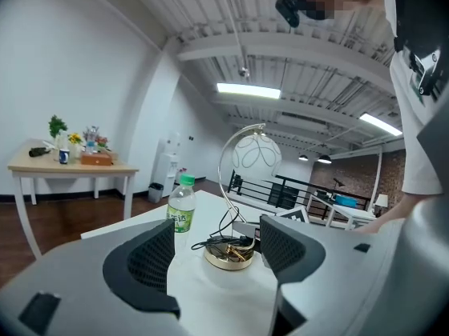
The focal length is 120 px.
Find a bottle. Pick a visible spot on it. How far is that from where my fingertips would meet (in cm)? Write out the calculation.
Where the fingertips would meet: at (226, 213), depth ≈ 11.0 cm
Bottle: at (179, 206), depth ≈ 23.0 cm
Forward = object depth − fingertip depth = 23.0 − 11.0 = 12.0 cm
Right of the fingertips ≈ -8.7 cm
Down from the fingertips ≈ 4.5 cm
Total distance = √(forward² + right² + down²) = √(12.0² + (-8.7)² + 4.5²) = 15.5 cm
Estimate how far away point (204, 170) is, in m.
5.112
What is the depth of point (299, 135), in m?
4.348
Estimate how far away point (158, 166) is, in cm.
230.6
